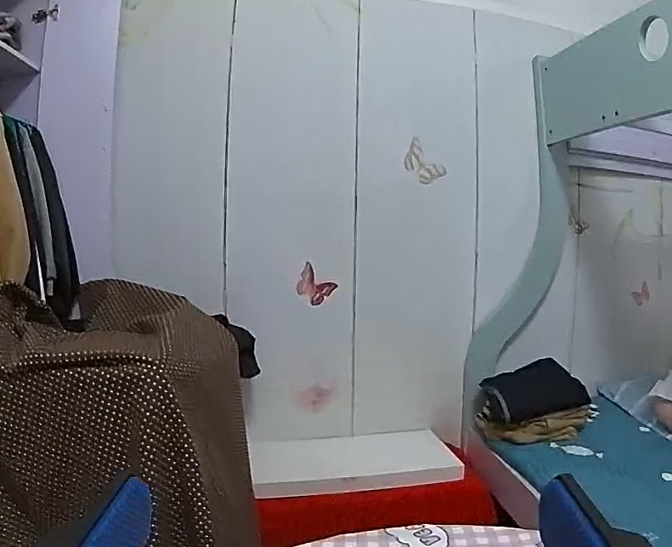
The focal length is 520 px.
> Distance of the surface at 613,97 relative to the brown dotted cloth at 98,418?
It's about 1.43 m.
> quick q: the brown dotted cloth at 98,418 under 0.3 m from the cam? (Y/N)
N.
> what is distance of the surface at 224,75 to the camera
I'd estimate 1.52 m.
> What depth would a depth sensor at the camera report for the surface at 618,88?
It's about 1.19 m away.
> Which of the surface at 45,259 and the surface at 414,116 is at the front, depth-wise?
That would be the surface at 45,259.
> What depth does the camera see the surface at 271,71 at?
Estimated at 1.54 m.
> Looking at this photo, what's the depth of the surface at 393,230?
It's roughly 1.62 m from the lens.
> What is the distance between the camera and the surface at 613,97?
It's 1.23 m away.
